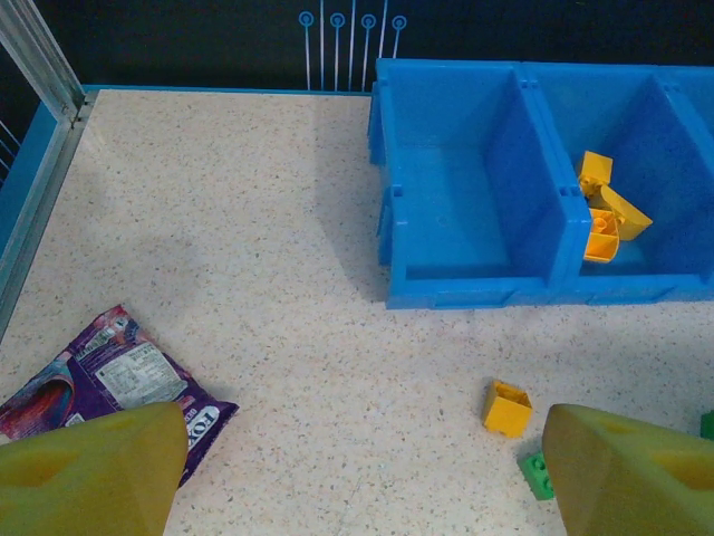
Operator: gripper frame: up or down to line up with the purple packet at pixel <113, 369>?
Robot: down
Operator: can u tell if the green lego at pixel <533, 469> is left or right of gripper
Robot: right
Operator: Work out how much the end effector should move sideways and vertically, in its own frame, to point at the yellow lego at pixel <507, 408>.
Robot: right: 11.9cm; down: 19.3cm
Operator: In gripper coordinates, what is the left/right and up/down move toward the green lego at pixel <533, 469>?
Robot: right: 13.7cm; down: 22.7cm
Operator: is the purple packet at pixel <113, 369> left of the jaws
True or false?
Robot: true
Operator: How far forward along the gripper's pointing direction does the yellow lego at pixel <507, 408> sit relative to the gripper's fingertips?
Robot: 20.1cm
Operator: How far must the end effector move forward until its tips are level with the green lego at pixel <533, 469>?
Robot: 16.8cm
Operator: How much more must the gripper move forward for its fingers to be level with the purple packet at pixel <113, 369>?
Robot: 20.2cm
